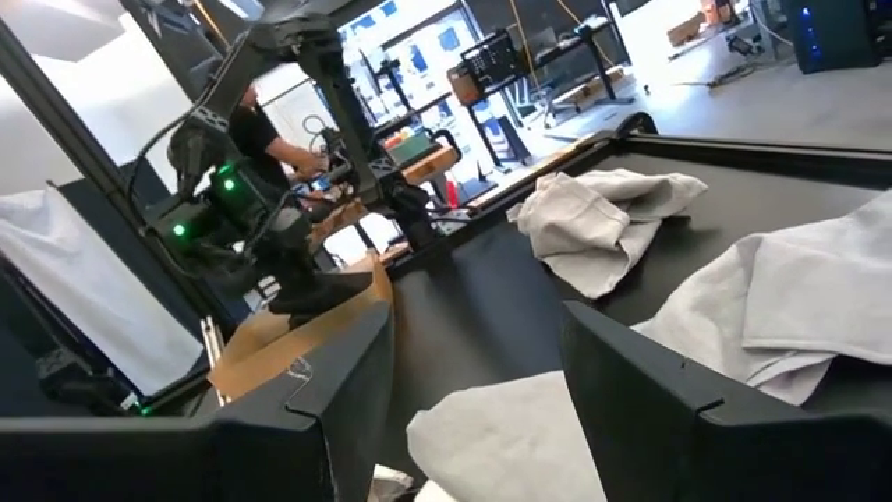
### what's the forward distance to the cloth at <590, 216> from the fingertips along the gripper's axis
a. 21.7 centimeters
b. 13.0 centimeters
c. 60.8 centimeters
d. 36.4 centimeters
d

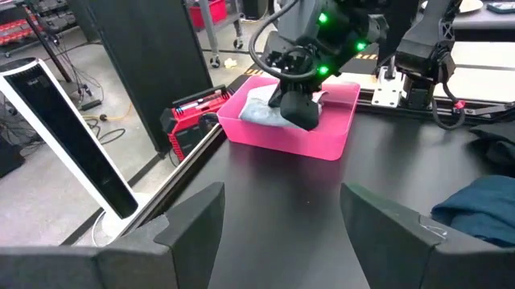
### what's the forward distance to the navy blue towel at <476, 212> from the fingertips along the gripper's axis
a. 9.8 centimeters
b. 17.5 centimeters
b

